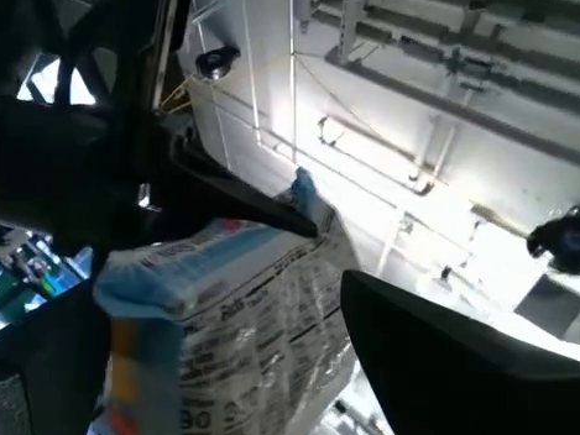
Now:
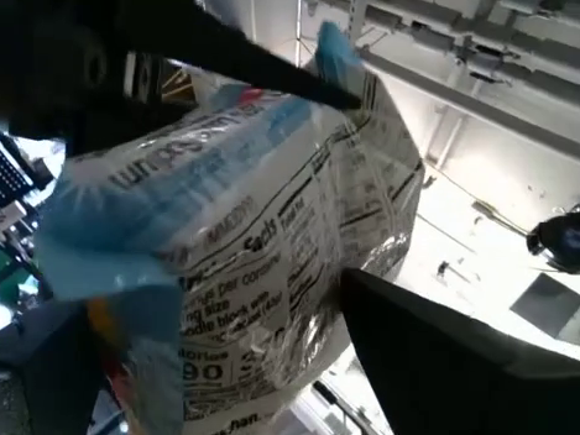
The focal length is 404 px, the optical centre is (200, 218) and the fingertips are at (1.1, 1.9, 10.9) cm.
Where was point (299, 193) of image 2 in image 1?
[264, 285]
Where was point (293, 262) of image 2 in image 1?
[259, 333]
